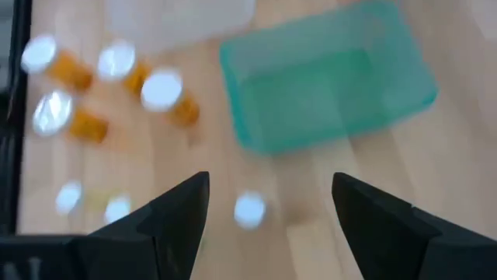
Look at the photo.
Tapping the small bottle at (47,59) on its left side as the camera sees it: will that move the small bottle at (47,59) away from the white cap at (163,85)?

no

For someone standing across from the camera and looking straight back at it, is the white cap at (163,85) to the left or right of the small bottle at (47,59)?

left

